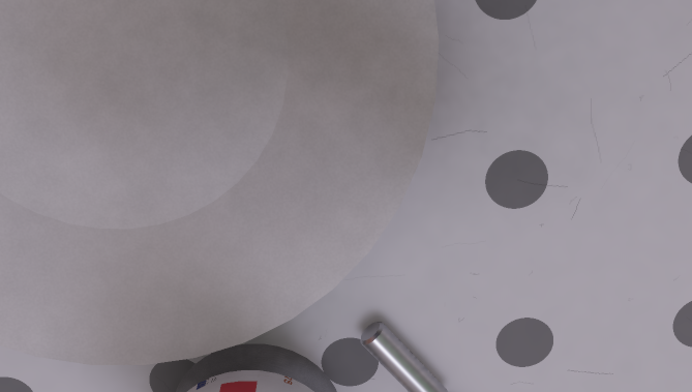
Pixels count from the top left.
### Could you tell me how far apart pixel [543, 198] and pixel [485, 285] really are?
Around 3.4 centimeters, point to point.

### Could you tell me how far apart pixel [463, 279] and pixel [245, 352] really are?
Around 7.3 centimeters, point to point.

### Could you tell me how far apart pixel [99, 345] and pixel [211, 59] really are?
Around 9.3 centimeters, point to point.

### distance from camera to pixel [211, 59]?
Around 22.5 centimeters.

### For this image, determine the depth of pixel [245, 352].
Close to 26.0 centimeters.

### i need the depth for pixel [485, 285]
Estimated at 25.7 centimeters.

